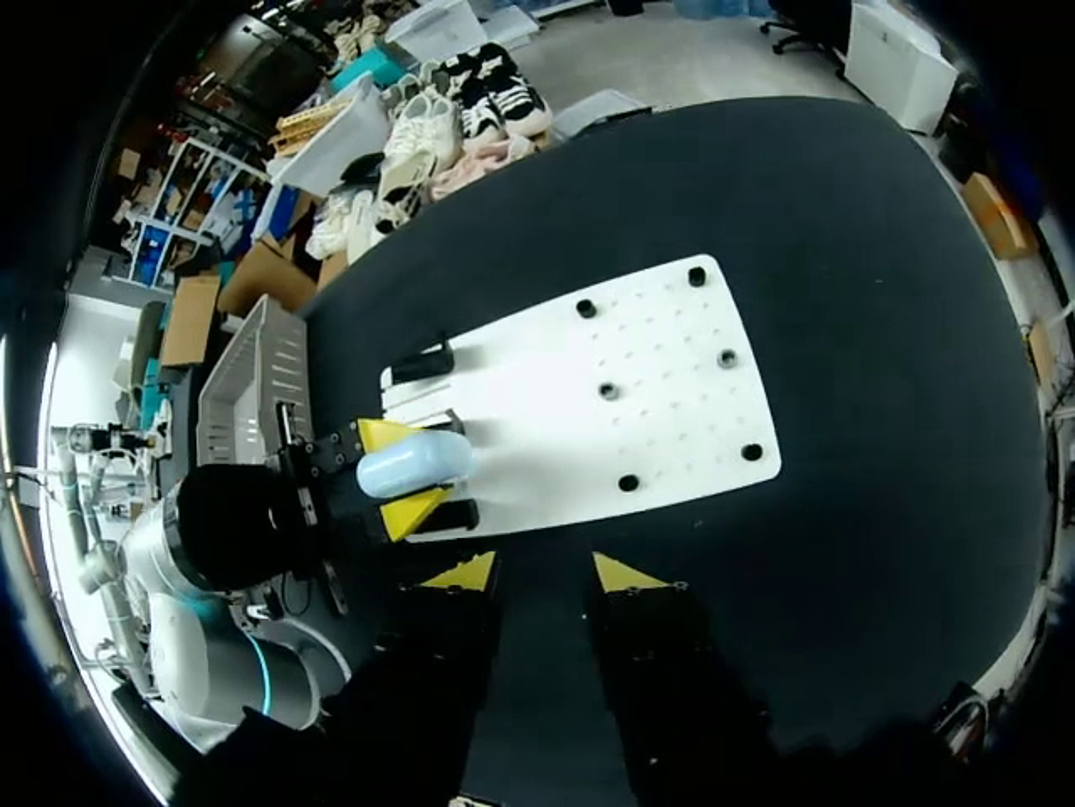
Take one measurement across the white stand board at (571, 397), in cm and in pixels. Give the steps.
Real size ≈ 15.8 cm
Edge pixels: (548, 302), (602, 519)
Size in the image = √((602 - 548)² + (519 - 302)²) = 224 px
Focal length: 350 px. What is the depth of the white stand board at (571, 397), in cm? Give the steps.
Depth = focal length × real size / size in the image = 350 × 15.8 / 224 = 24.7 cm
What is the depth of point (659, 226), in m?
0.233
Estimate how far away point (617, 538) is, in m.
0.228
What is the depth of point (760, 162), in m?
0.202
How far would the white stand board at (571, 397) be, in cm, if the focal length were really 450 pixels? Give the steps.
Depth = focal length × real size / size in the image = 450 × 15.8 / 224 = 31.7 cm
